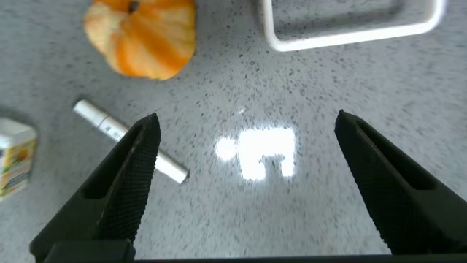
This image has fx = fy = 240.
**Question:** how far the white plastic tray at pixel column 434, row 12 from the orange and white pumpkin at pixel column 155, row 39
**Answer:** Around 9.4 inches, point to point.

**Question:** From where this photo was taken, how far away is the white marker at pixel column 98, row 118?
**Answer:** Estimated at 10.1 inches.

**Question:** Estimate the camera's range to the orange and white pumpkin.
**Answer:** 7.9 inches or so.

